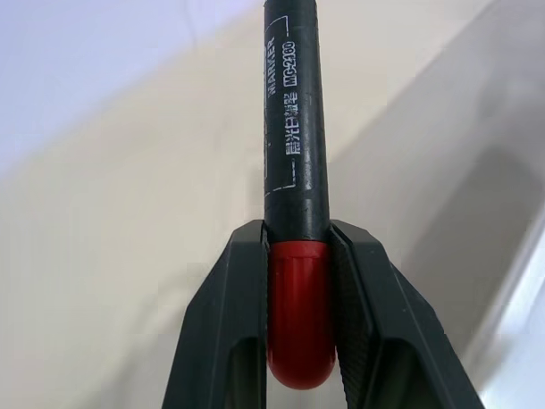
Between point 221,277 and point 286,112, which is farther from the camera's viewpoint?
point 286,112

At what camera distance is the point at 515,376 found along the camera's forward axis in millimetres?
208

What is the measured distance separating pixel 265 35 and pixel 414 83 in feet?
1.224

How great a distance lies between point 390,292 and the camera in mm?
65

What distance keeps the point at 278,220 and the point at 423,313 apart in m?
0.040

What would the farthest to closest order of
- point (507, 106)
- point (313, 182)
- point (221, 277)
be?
point (507, 106) → point (313, 182) → point (221, 277)

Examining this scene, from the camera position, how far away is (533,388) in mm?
202

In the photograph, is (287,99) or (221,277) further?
(287,99)

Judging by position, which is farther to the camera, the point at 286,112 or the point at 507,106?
the point at 507,106

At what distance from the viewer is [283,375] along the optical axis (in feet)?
0.261

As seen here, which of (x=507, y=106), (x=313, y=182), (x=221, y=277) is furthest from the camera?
(x=507, y=106)

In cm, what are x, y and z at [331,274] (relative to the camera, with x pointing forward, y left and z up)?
(8.5, -1.4, -1.7)

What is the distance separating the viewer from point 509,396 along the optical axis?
7.96 inches

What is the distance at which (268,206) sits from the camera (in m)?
0.093

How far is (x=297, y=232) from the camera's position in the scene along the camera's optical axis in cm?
8.7

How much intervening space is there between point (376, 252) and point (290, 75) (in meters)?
0.056

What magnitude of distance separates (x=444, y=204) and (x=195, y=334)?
0.285 meters

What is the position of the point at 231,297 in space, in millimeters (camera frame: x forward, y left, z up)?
(64, 7, -17)

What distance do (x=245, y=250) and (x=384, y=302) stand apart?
3.1 cm

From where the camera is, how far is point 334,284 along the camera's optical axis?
83mm

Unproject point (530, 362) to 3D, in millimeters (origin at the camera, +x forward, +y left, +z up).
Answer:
(210, -156, -95)

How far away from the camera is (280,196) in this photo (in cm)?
9.2

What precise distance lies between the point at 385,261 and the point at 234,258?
31 millimetres
